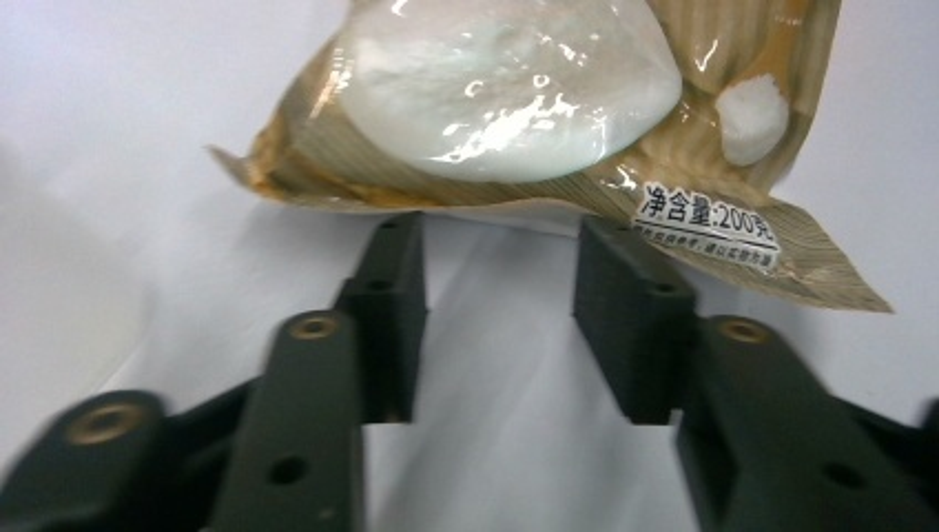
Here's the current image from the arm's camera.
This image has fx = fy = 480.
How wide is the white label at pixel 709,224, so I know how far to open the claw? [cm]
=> 1.3 cm.
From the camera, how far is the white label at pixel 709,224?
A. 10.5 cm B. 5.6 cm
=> A
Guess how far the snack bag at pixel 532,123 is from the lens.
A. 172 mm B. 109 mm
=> B
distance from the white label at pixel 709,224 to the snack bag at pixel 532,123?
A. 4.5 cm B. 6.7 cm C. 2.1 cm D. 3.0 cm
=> A
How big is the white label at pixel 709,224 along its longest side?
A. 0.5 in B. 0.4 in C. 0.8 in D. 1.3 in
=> D
